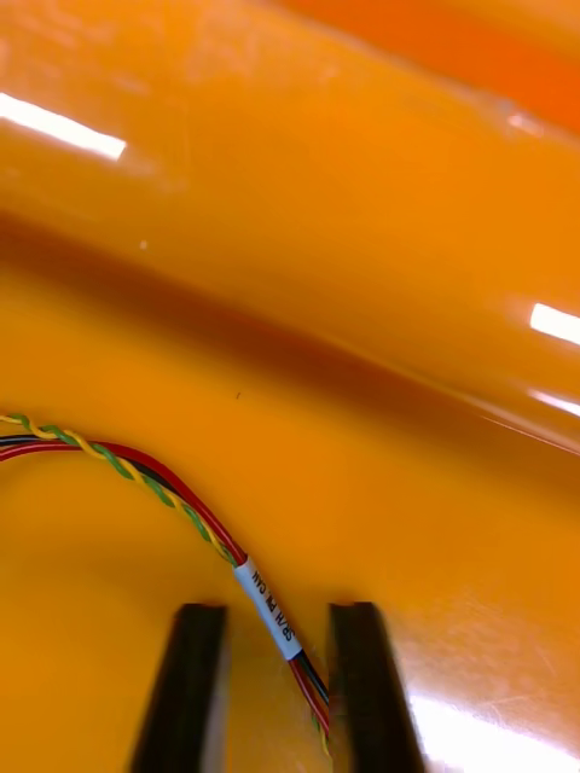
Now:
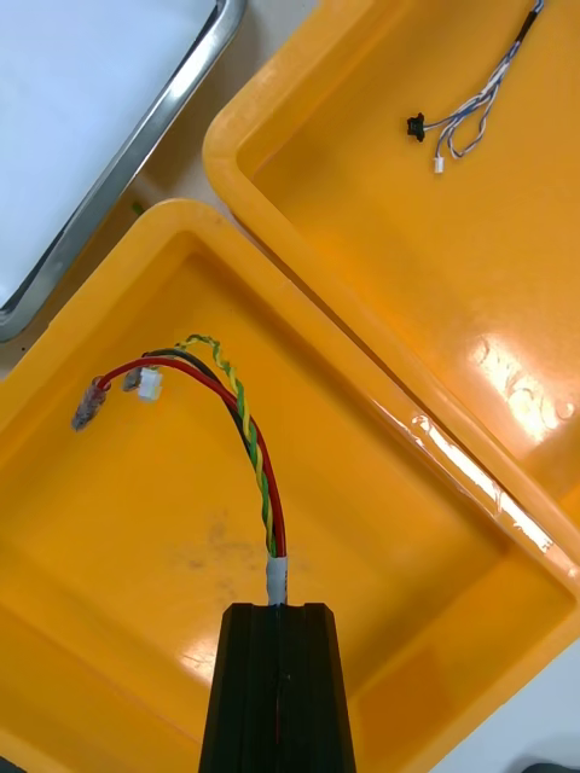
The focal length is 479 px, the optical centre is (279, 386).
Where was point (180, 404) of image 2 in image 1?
out of view
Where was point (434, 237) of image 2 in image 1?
out of view
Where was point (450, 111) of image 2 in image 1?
out of view
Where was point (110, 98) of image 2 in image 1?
out of view
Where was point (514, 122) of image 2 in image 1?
out of view
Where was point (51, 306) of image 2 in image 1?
out of view
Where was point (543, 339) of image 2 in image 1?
out of view
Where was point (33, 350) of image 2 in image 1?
out of view
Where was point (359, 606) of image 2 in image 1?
out of view
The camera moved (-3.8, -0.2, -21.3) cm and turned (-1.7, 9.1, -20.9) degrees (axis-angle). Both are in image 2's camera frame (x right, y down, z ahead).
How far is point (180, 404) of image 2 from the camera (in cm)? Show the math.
Same point in image 1: out of view, so can't triangulate
Depth by eye ≈ 30.3 cm
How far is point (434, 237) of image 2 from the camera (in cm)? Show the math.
Same point in image 1: out of view, so can't triangulate
Depth by eye ≈ 29.3 cm
